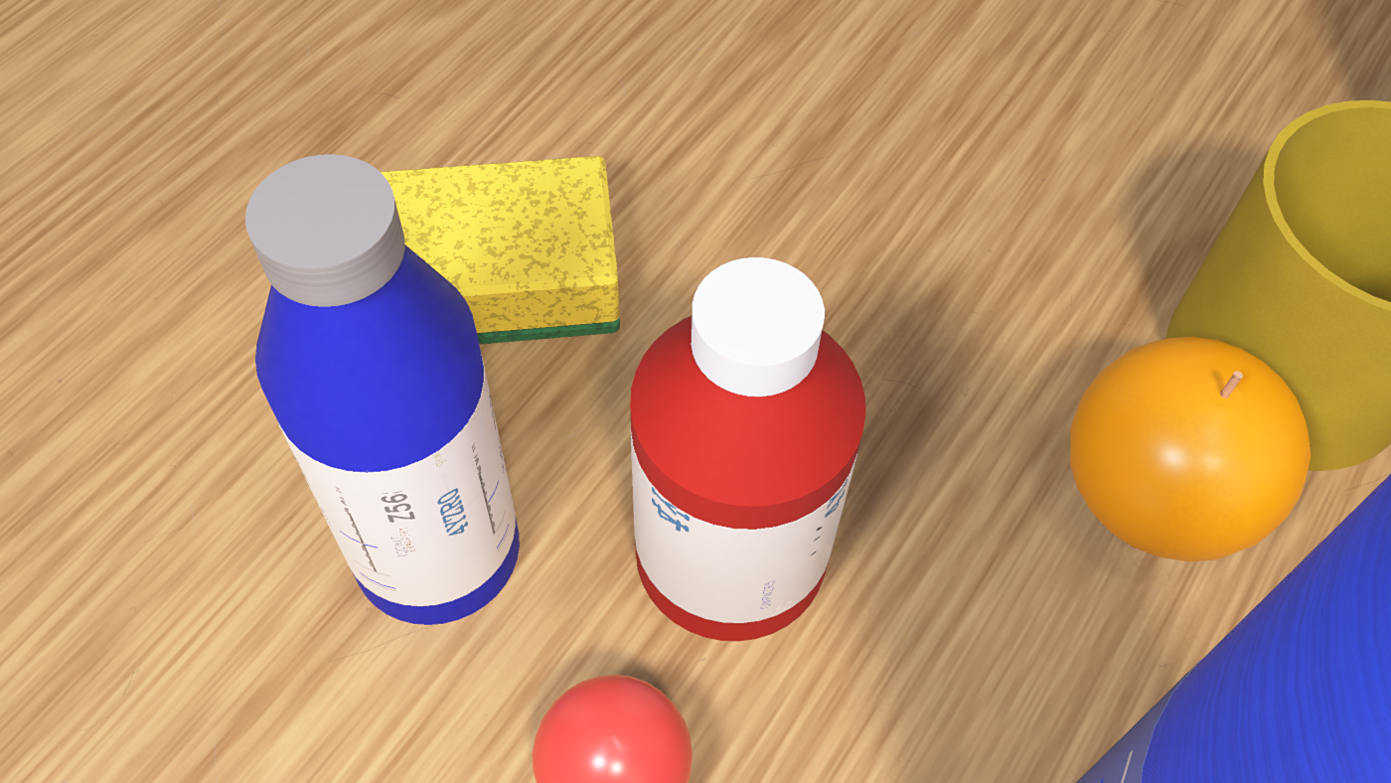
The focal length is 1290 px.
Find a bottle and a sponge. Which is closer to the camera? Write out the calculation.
Bottle: at (381, 392), depth ≈ 28.7 cm
Sponge: at (518, 243), depth ≈ 42.6 cm
Depths: 28.7 < 42.6
Closer to the camera: bottle
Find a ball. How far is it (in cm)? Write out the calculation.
Position in the image: (612, 735)
Opposite edges: (539, 728), (687, 728)
Apparent size = 687 - 539 = 148 px
Actual size ≈ 3.9 cm
Distance from the camera = focal length * actual size / apparent size = 1290 * 3.9 / 148 = 34.0 cm
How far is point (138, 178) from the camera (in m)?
0.477
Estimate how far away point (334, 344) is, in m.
0.277
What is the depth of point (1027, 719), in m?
0.378
